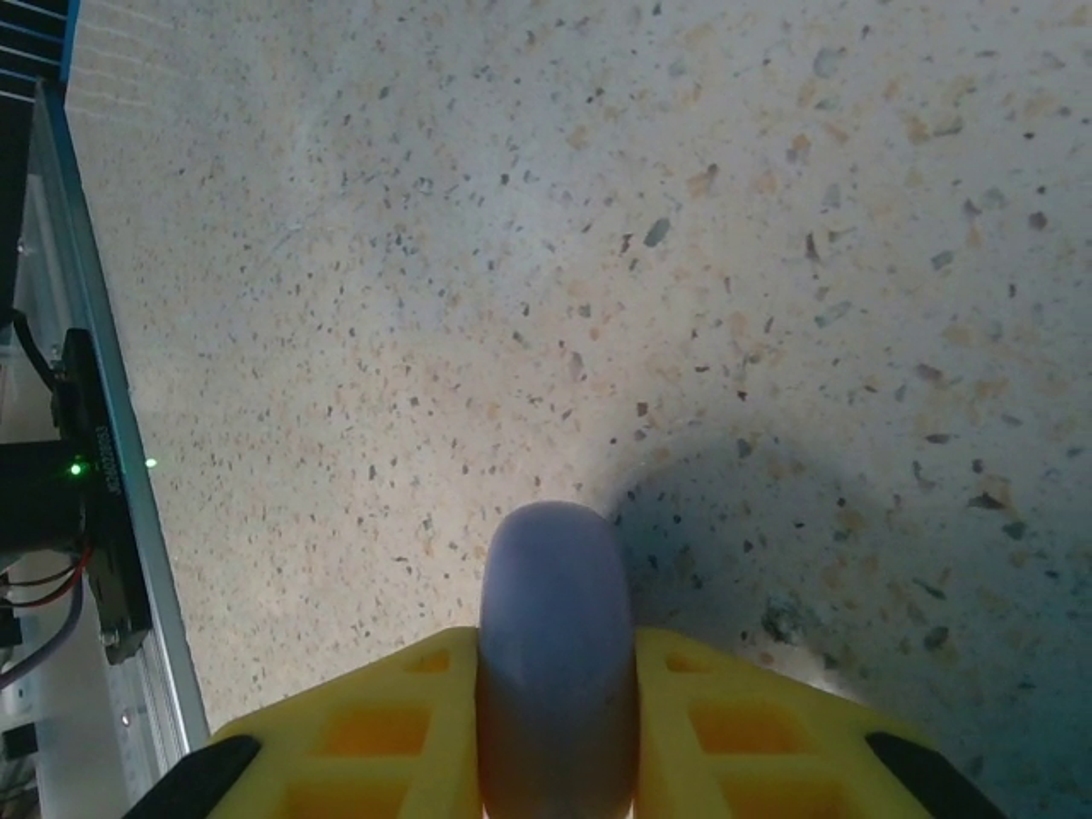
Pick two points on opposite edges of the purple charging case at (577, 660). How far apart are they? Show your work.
True size ≈ 1.9 cm
Endpoints: (480, 660), (635, 660)
Size in pixels = 635 - 480 = 155 px
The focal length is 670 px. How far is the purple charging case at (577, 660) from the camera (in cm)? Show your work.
Depth = focal length · true size / size in pixels = 670 · 1.9 / 155 = 8.2 cm
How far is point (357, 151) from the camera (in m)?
0.177
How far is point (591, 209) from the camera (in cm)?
12.1
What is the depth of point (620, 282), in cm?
11.7
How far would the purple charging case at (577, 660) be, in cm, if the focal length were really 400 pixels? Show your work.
Depth = focal length · true size / size in pixels = 400 · 1.9 / 155 = 4.9 cm
